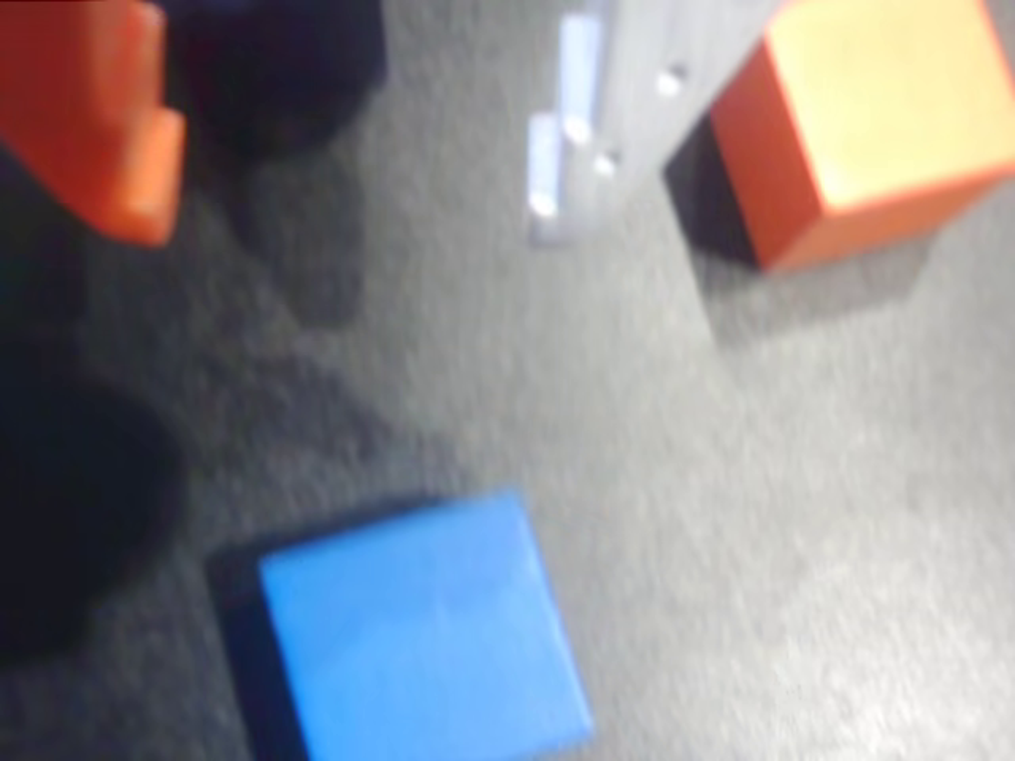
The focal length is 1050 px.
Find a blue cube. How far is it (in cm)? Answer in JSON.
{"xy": [417, 622], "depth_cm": 12.0}
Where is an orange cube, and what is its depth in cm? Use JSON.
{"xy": [865, 126], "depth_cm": 13.2}
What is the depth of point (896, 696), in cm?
15.0
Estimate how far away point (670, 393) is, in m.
0.16
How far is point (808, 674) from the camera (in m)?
0.15
